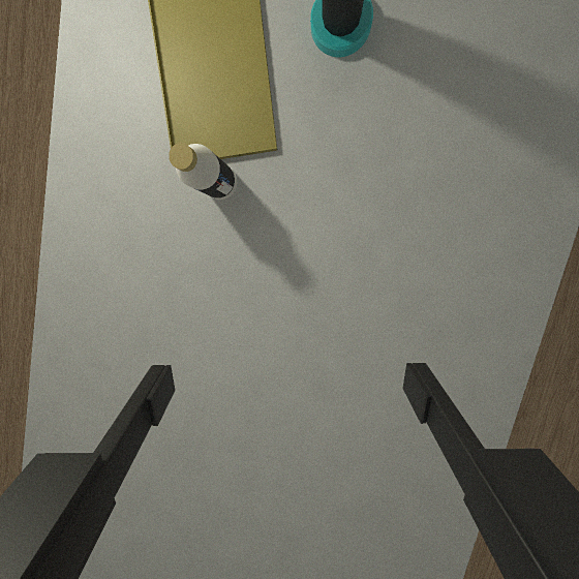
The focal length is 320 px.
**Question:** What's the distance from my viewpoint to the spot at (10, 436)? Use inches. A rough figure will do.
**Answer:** It's roughly 53 inches from the lens.

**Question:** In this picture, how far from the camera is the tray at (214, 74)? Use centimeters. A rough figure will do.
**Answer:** About 50 centimeters from the camera.

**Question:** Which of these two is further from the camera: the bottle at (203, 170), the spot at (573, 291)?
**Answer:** the spot at (573, 291)

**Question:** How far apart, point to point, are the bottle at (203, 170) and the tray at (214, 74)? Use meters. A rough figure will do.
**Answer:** Roughly 0.21 meters in a straight line.

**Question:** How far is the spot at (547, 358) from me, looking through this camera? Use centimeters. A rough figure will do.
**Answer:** About 108 centimeters from the camera.

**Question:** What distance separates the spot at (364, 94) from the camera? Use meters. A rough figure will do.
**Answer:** 0.48 meters or so.

